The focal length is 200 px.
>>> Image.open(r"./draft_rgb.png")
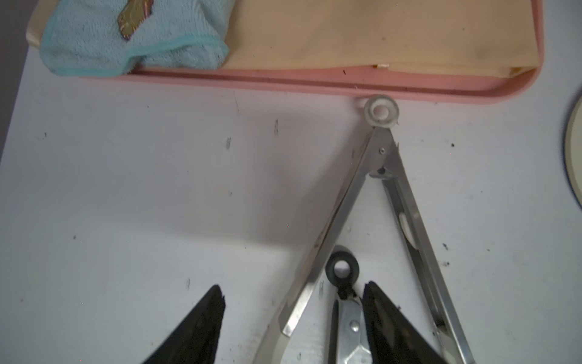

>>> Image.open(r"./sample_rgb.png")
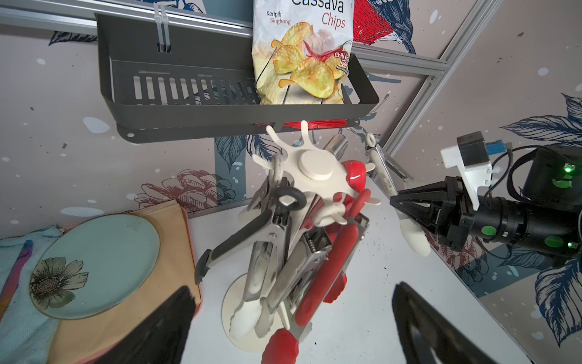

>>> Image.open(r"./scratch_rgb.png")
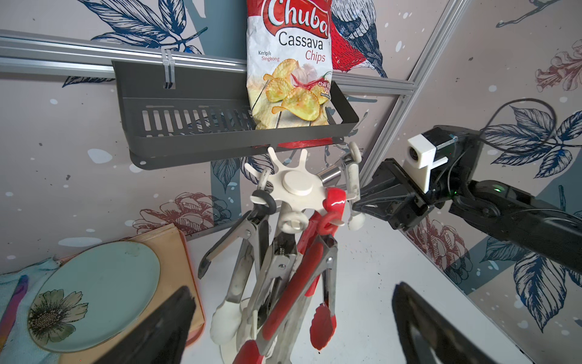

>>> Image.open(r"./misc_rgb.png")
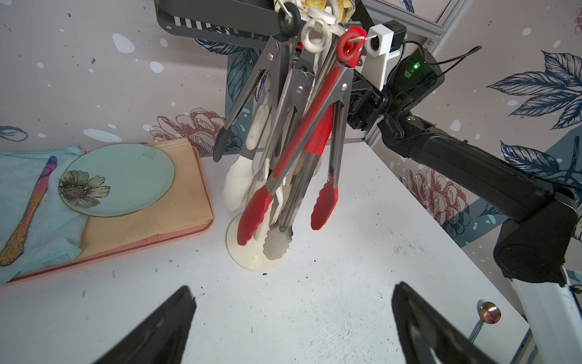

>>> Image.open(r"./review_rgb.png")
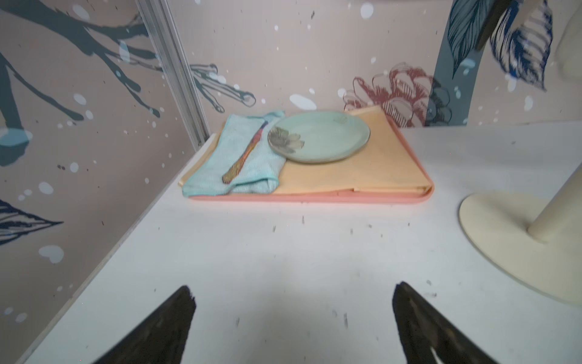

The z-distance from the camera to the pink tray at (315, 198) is 30 cm.
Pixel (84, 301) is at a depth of 22 cm.
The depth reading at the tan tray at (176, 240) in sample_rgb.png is 48 cm.
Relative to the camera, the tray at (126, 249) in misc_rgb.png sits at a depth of 38 cm.
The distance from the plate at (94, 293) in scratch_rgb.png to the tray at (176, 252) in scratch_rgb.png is 15 cm.
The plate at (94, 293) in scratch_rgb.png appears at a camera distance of 41 cm.
